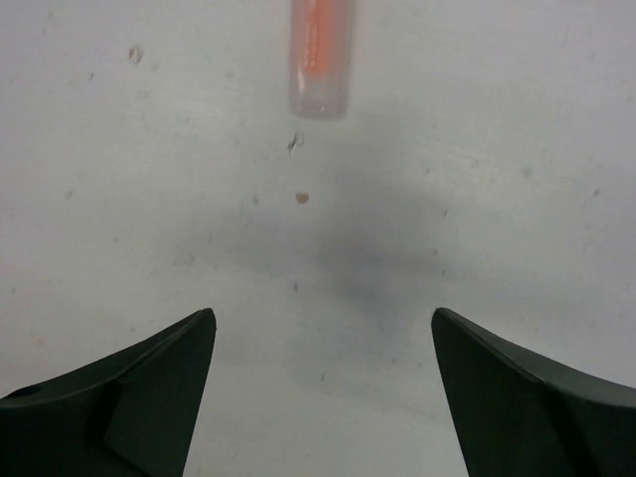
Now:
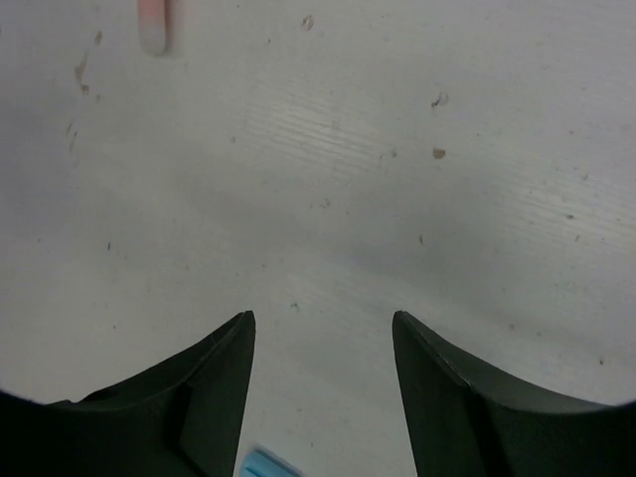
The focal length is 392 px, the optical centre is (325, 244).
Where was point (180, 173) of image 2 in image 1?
[9, 235]
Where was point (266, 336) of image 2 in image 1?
hidden
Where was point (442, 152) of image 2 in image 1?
[306, 196]
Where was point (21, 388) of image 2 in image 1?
out of view
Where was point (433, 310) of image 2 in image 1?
[318, 356]
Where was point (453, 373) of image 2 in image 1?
on the gripper
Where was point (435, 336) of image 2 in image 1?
on the gripper
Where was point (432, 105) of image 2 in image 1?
[289, 147]
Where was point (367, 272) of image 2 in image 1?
[245, 326]
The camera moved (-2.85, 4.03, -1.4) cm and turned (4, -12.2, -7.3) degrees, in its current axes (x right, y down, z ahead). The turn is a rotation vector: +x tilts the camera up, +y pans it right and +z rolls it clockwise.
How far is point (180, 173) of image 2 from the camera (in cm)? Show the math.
Match in image 1: (9, 235)
Lens distortion: small
With the camera's turn undone = (9, 235) rotated by (-4, 12.2, 7.3) degrees = (130, 232)
Parallax in y = 232 - 173 = 59 px
Pixels from centre = 232 - 244 = -12 px
Depth = (focal length × move down - pixels from centre × move ahead) / parallax = (392 × 4.03 - (-12) × (-1.4)) / 59 = (1579.76 - 16.8) / 59 = 1562.96 / 59 = 26.5 cm
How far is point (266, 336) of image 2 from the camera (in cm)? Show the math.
Match in image 1: hidden, so can't triangulate
Depth by eye ≈ 25.8 cm
